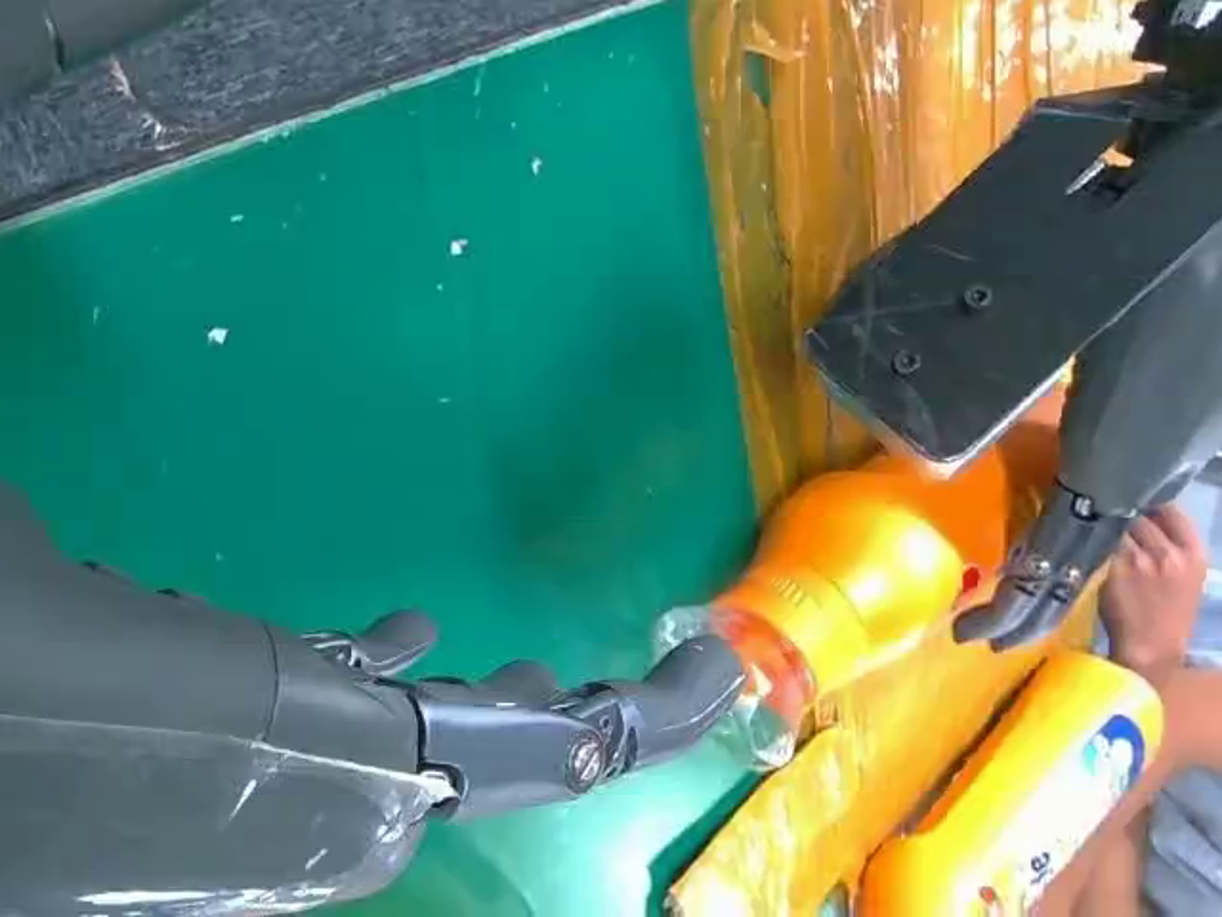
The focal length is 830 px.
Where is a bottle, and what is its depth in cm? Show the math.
Pixel: (886, 539)
Edges: (806, 484), (925, 628)
Apparent size = √((925 - 806)² + (628 - 484)²) = 187 px
True size ≈ 6.8 cm
Distance from the camera = focal length × true size / apparent size = 830 × 6.8 / 187 = 30.2 cm
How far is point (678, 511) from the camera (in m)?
0.32
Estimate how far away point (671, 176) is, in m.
0.27
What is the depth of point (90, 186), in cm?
17.0
